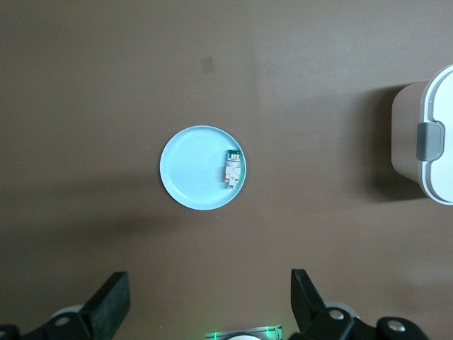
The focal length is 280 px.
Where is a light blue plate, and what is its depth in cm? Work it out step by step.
Position in the image: (194, 155)
Opposite edges: (160, 167), (245, 167)
Span in pixels = 245 - 160 = 85 px
Physical span ~ 18.4 cm
Distance = focal length * physical span / span in pixels = 280 * 18.4 / 85 = 60.6 cm
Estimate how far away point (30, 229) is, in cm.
61.9
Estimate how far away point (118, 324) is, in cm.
13.6
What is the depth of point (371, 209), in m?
0.63
